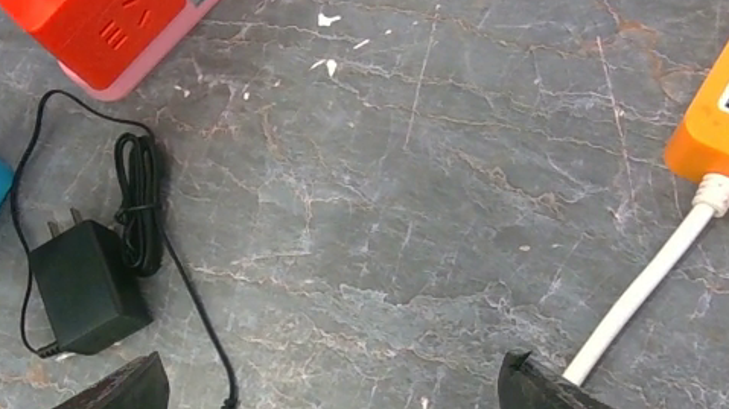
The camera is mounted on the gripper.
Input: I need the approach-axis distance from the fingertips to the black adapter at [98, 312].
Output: 8.7 centimetres
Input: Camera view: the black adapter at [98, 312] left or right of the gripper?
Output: Left
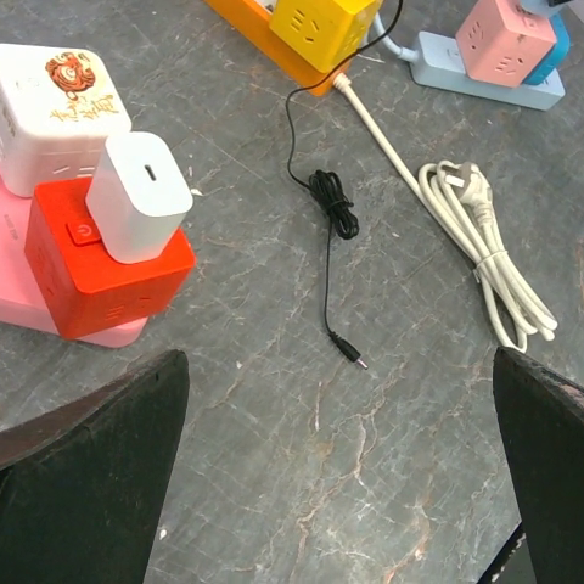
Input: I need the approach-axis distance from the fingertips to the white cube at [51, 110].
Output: 15.3 centimetres
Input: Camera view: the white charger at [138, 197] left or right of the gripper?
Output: Left
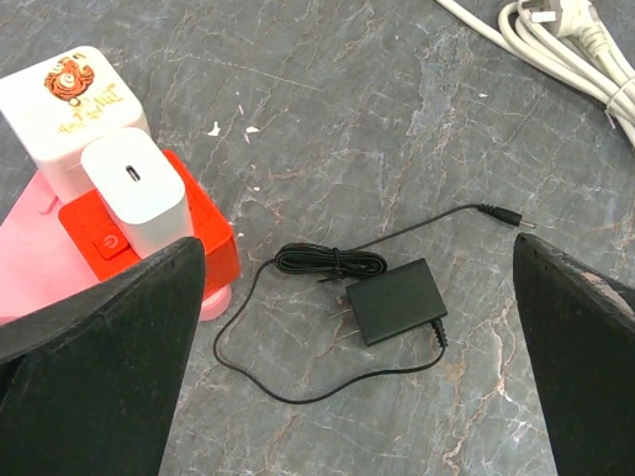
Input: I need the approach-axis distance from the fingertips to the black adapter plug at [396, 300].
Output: 5.6 centimetres
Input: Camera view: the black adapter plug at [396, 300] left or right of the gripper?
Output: Right
